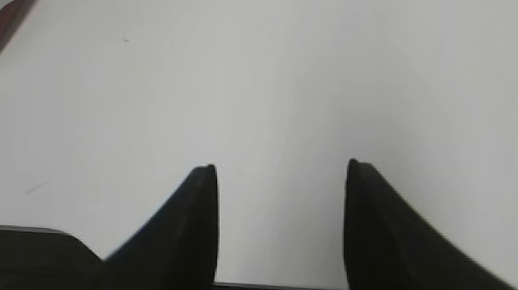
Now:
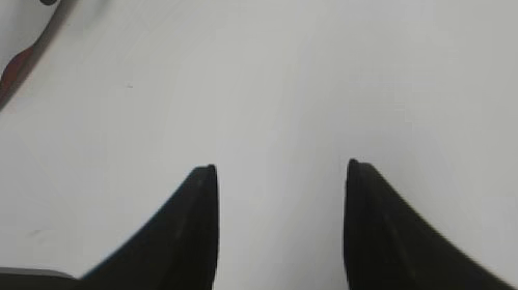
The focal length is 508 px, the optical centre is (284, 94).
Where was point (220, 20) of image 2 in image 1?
out of view
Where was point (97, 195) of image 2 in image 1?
[93, 153]
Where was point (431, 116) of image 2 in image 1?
[438, 75]
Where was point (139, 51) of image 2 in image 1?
[134, 3]
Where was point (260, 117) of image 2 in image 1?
[260, 75]
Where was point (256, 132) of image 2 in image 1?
[257, 90]
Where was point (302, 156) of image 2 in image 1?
[304, 116]
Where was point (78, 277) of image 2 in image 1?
[76, 235]
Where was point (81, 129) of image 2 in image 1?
[76, 85]
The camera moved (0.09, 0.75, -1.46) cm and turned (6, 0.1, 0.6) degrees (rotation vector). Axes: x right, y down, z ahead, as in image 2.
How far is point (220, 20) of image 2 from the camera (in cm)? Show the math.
Same point in image 1: out of view, so can't triangulate
Estimated depth: about 44.0 cm
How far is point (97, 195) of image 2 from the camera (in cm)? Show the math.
Same point in image 1: (93, 153)
Lens distortion: small
With the camera's turn undone = (93, 153) rotated by (-6, -0.1, -0.6) degrees = (89, 210)
Parallax in y = 210 - 195 = 15 px
Pixels from centre = 210 - 94 = 116 px
Depth = (focal length * move down - pixels from centre * move ahead) / parallax = (508 * 0.75 - 116 * (-1.46)) / 15 = (381 - (-169.36)) / 15 = 550.36 / 15 = 36.7 cm
